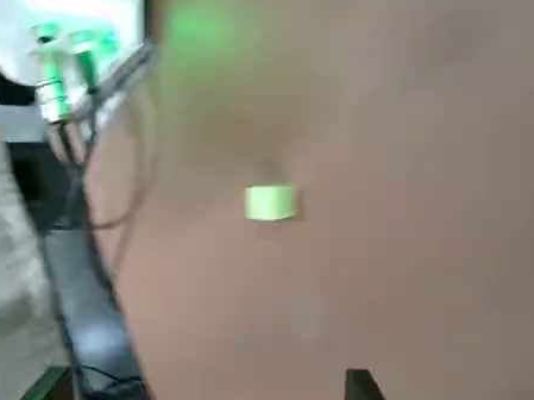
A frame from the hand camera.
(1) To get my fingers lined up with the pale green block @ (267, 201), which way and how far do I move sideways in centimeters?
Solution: The side offset from the fingertips to the pale green block @ (267, 201) works out to 2.7 centimeters right.
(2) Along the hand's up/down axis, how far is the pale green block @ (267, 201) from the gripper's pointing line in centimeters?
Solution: The up/down offset of the pale green block @ (267, 201) from the tool axis, in the gripper's frame, is 4.6 centimeters up.
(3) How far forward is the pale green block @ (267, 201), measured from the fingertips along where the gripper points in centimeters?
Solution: The approach depth from the fingertips to the pale green block @ (267, 201) is about 17.6 centimeters.
